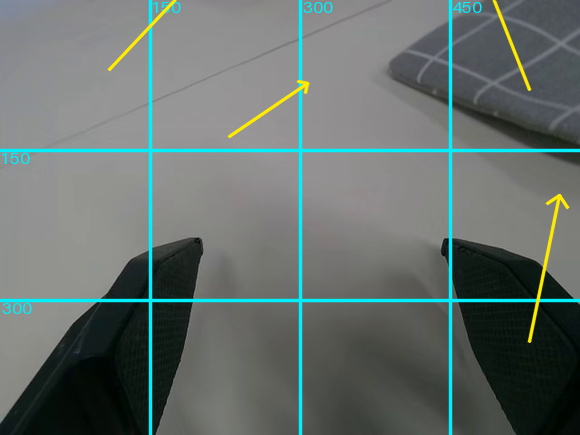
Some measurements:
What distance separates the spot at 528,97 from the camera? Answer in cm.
14.2 cm.
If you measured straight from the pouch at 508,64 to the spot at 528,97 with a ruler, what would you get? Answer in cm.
2.7 cm.
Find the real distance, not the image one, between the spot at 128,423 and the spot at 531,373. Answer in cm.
7.1 cm.
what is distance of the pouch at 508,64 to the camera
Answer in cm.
15.9 cm.
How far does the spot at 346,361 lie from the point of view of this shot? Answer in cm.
10.0 cm.
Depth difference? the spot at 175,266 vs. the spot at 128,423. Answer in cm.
2.2 cm.
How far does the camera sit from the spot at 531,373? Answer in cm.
6.3 cm.
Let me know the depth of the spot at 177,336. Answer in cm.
8.2 cm.
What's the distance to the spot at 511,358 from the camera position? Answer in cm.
6.9 cm.
